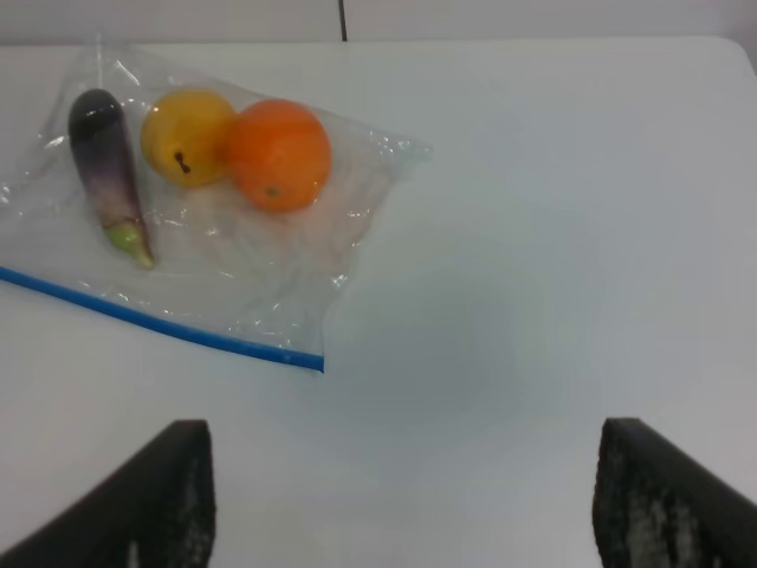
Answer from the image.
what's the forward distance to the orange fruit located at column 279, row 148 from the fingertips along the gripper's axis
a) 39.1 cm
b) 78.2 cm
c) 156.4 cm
a

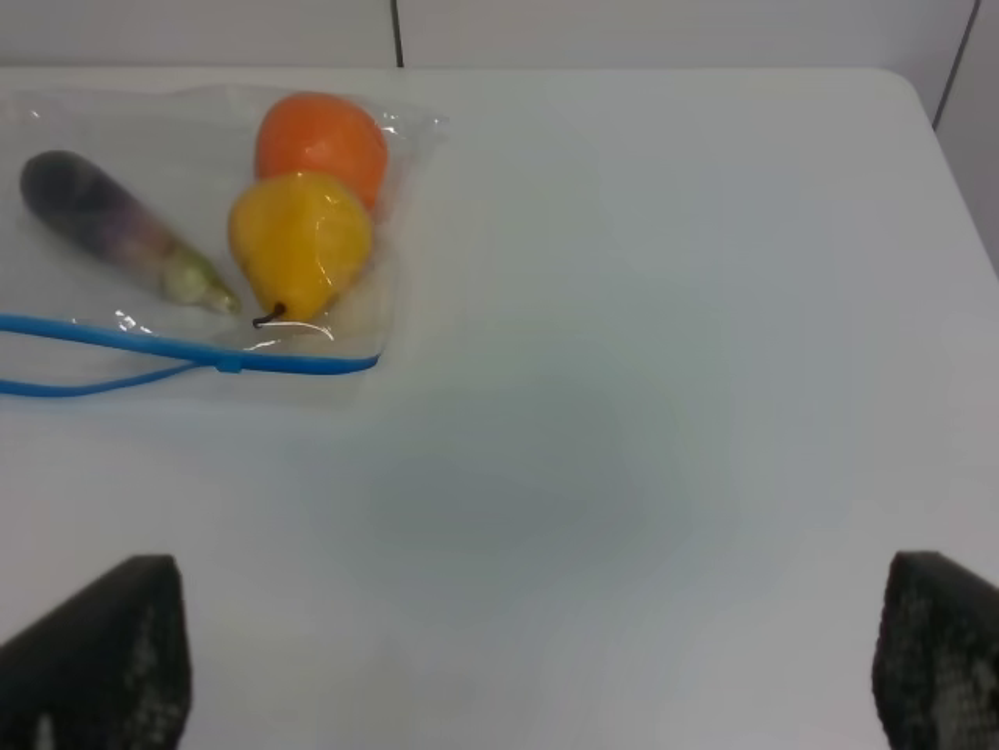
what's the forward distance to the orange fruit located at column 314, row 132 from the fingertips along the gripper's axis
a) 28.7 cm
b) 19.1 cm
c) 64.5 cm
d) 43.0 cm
d

